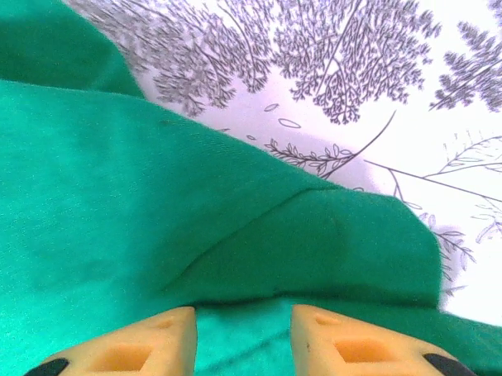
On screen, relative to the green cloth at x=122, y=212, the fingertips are lower.
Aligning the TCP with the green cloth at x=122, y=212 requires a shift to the left.
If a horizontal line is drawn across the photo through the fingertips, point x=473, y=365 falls below it.
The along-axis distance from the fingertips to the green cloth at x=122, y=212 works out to 2 cm.
